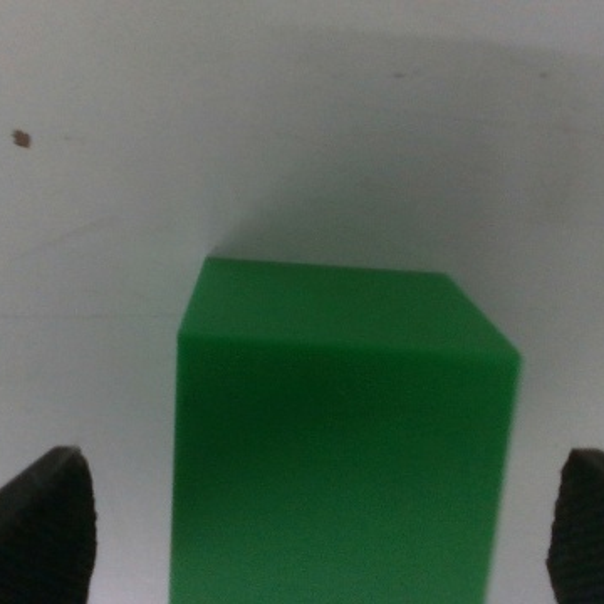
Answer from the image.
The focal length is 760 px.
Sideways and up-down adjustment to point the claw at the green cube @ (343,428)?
Right by 3 millimetres / up by 11 millimetres.
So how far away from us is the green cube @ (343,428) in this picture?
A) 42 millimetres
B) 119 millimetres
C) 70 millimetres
B)
